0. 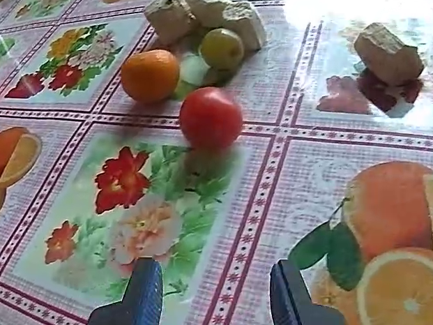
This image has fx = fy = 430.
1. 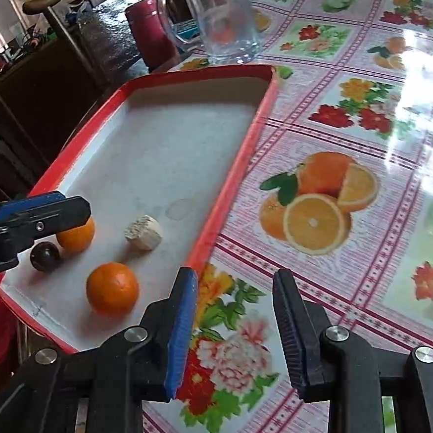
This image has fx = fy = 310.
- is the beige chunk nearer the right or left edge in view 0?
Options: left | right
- right
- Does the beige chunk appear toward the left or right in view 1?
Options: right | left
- left
